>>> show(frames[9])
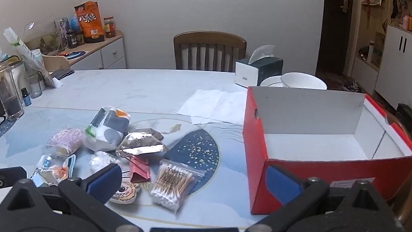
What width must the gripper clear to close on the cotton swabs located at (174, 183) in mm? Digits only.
56
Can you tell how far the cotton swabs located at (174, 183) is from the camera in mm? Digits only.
327
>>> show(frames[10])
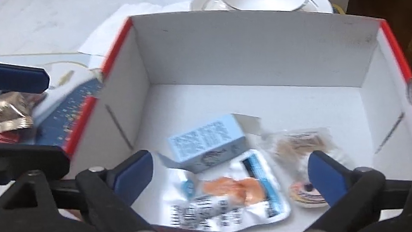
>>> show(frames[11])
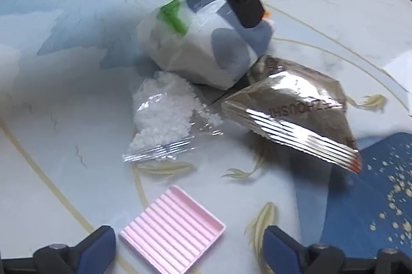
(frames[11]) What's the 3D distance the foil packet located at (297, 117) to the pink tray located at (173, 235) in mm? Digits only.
98
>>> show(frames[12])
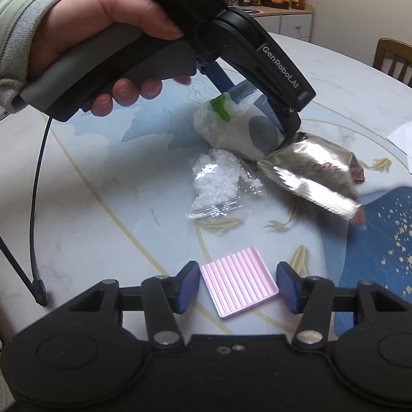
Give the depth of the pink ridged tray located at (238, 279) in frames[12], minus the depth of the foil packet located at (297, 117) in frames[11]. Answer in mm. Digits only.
-27
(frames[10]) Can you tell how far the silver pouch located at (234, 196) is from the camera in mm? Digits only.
252
